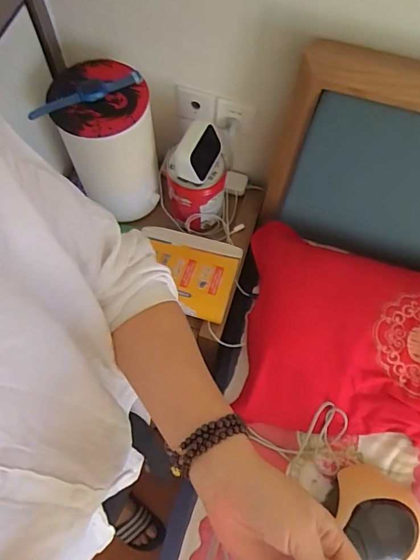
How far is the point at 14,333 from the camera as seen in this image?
0.965 ft

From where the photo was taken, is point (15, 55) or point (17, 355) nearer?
point (17, 355)

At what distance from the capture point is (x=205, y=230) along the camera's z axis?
1.041 m

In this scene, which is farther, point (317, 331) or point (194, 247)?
point (194, 247)

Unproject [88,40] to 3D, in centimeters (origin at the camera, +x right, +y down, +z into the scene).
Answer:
(-23.4, -46.2, 82.4)

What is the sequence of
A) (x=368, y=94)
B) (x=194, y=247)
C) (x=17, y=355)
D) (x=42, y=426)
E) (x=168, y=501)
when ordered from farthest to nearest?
(x=168, y=501)
(x=194, y=247)
(x=368, y=94)
(x=42, y=426)
(x=17, y=355)

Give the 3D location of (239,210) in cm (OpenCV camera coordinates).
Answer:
(7.2, -17.1, 104.8)

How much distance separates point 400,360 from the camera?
33.67 inches

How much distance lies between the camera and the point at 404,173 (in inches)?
31.07

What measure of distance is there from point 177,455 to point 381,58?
651 millimetres

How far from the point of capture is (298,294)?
0.913 meters

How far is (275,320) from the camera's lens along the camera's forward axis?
914 millimetres

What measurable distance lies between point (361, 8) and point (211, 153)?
0.381m

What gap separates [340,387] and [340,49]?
604 millimetres

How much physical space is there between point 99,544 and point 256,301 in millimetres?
583

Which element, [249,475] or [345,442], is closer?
[249,475]

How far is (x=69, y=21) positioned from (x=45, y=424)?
0.767 metres

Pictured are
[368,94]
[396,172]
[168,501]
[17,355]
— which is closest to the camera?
[17,355]

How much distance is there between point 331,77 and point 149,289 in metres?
0.482

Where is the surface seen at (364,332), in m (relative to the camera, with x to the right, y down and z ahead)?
(0.312, 0.105, 0.862)

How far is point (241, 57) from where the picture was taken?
0.781m

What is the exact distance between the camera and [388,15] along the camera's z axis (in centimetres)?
60.7

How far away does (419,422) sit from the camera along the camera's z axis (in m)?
0.840
